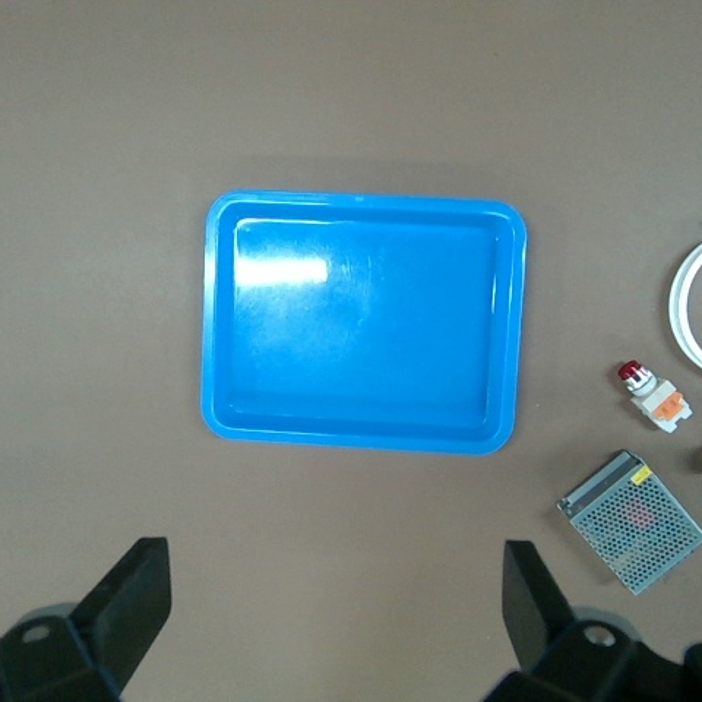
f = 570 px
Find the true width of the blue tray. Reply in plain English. It's about 33.4cm across.
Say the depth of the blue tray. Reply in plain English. 62.2cm, roughly.
